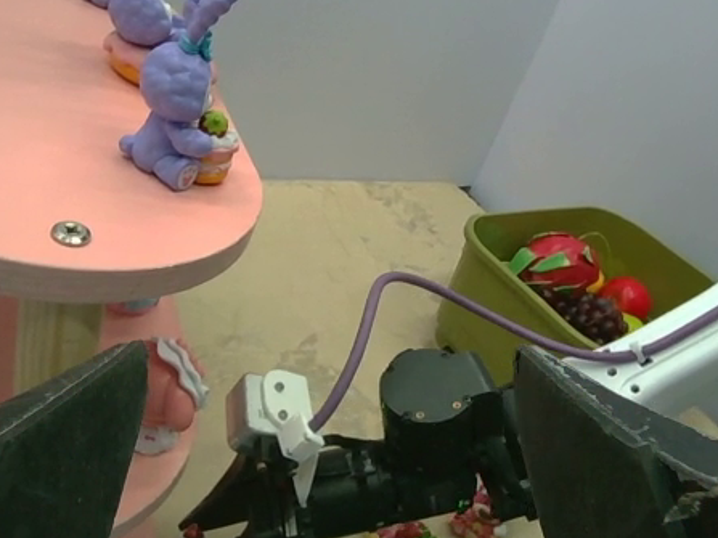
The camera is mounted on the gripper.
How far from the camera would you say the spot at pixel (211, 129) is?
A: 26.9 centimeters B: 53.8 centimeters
A
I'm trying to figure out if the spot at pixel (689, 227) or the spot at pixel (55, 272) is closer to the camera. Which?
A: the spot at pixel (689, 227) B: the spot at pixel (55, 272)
B
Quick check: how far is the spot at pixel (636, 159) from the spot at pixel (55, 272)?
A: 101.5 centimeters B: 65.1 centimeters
A
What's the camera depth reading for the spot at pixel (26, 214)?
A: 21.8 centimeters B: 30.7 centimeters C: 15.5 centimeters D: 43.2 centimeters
A
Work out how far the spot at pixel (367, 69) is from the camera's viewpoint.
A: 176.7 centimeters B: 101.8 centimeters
B
